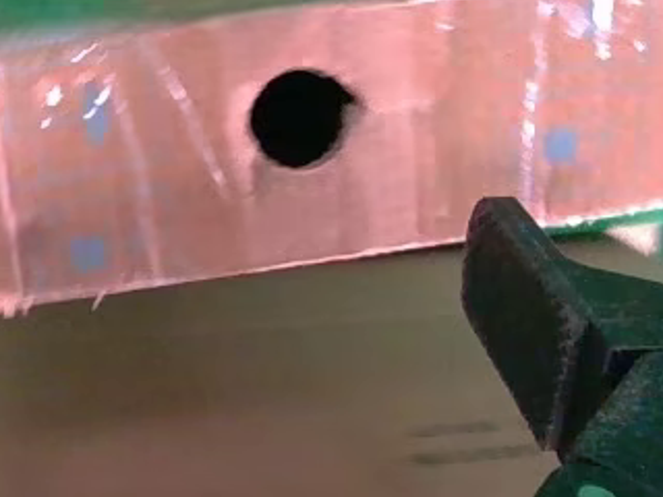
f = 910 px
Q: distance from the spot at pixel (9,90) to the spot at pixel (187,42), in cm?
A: 3.8 cm
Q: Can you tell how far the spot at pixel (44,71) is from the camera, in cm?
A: 17.6 cm
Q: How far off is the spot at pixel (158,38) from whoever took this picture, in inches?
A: 7.1 in
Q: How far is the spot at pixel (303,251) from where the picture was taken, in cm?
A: 20.2 cm
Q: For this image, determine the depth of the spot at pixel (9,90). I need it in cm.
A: 17.5 cm
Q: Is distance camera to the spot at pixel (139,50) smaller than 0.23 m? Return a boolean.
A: true
